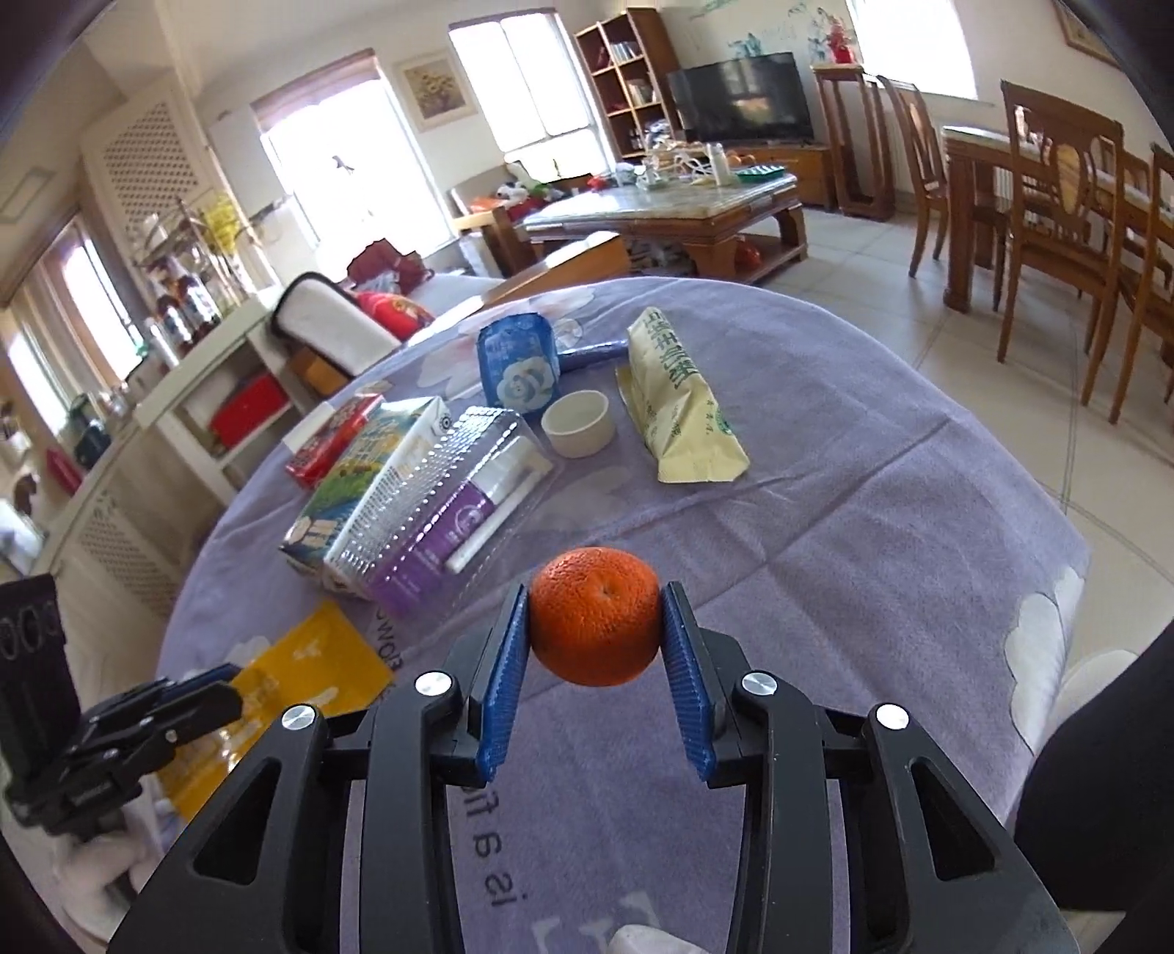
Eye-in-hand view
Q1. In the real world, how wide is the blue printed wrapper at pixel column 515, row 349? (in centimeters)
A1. The blue printed wrapper at pixel column 515, row 349: about 5.0cm.

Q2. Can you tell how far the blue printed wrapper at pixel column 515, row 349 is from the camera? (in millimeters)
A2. Approximately 278mm.

